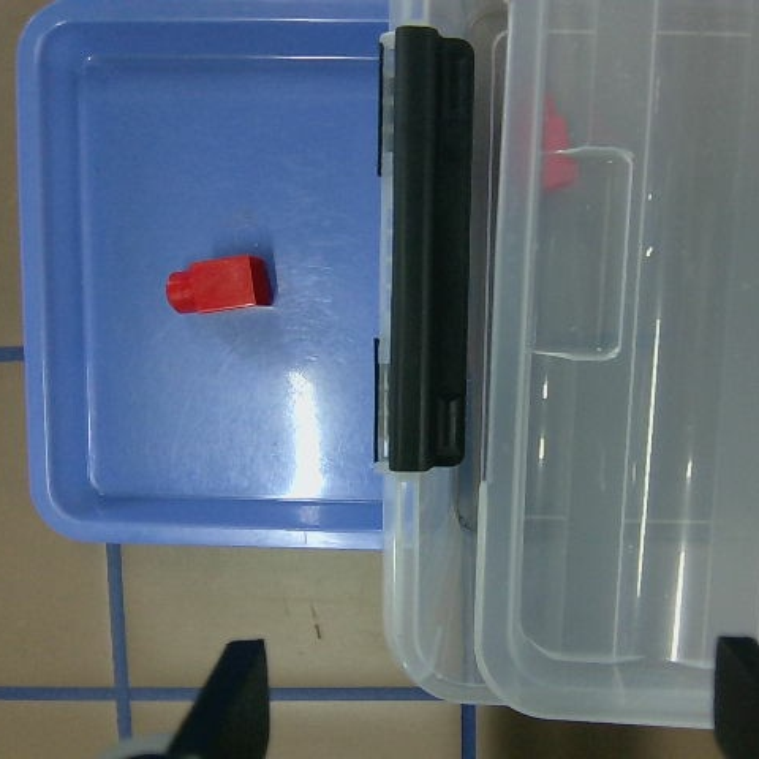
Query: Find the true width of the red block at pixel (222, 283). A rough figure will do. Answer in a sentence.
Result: The real width of the red block at pixel (222, 283) is roughly 0.03 m.
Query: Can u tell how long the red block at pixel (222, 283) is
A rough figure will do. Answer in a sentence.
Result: Taking its longest dimension, the red block at pixel (222, 283) measures about 0.06 m.
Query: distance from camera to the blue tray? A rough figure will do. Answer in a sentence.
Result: The distance between the lens and the blue tray is 0.47 m.
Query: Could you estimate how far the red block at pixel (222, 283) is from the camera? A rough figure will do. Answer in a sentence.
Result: In camera coordinates, the red block at pixel (222, 283) has a depth of 0.45 m.
